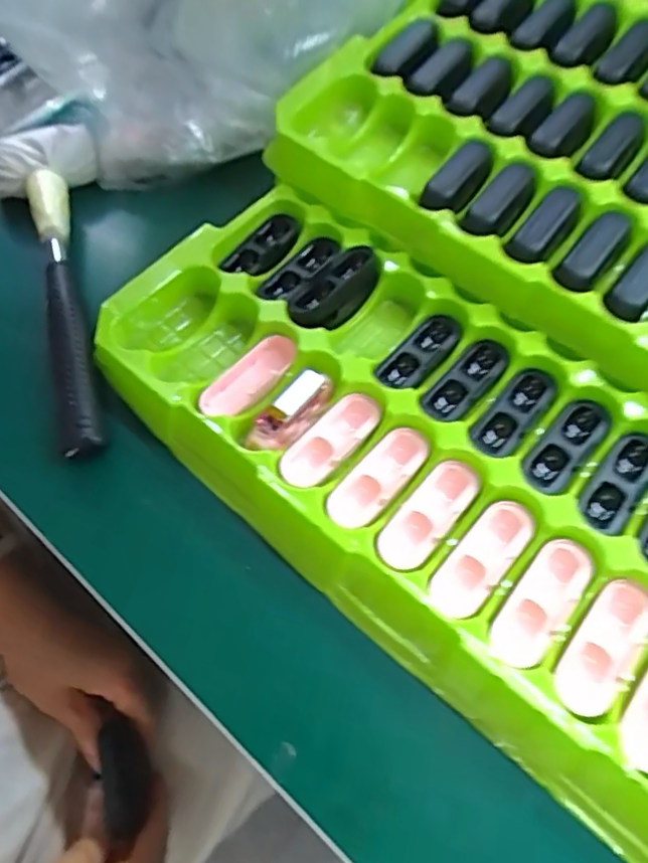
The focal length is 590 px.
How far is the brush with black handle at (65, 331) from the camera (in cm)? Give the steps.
Edges: (42, 168), (83, 458)
Physical size ≈ 17.6 cm
Size in the image = √((83 - 42)² + (458 - 168)²) = 293 px
Depth = focal length · physical size / size in the image = 590 · 17.6 / 293 = 35.4 cm
